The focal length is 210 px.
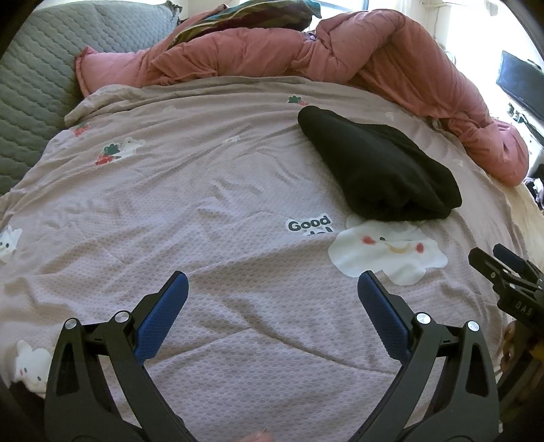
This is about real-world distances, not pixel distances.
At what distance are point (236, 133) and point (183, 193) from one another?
0.549 feet

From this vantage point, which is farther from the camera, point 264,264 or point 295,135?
point 295,135

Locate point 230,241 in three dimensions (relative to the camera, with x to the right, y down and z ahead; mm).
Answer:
(-38, 22, 188)

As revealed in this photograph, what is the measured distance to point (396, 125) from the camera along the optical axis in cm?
46.0

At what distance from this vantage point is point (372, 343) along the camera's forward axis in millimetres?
125

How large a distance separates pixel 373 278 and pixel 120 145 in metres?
0.416

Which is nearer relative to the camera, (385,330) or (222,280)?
(385,330)

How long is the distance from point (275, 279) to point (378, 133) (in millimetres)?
275

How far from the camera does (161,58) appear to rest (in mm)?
399

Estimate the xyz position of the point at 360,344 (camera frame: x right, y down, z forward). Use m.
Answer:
(0.066, 0.095, 0.126)

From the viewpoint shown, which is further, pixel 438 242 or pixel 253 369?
pixel 438 242

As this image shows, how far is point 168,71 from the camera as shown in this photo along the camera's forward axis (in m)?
0.423

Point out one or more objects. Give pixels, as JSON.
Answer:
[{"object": "grey quilted cover", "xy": [30, 85]}]

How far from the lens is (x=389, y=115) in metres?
0.494

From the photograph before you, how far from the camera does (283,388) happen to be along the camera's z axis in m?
0.104

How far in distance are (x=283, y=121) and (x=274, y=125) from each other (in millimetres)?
24

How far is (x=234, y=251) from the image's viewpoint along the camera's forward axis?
0.592 feet

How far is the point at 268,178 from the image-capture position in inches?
10.45
